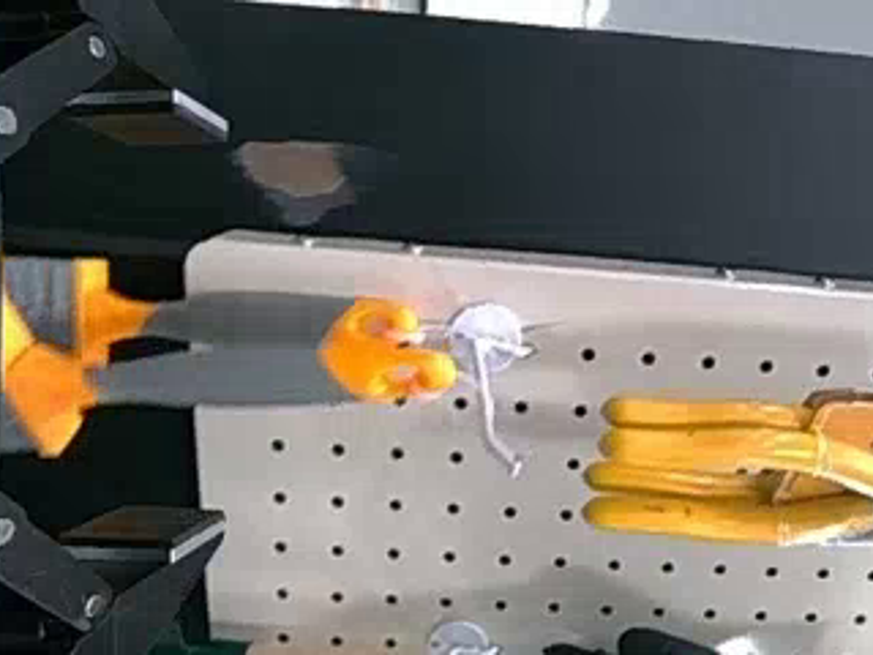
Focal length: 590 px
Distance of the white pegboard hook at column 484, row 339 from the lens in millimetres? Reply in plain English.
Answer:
The white pegboard hook at column 484, row 339 has a depth from the camera of 268 mm.
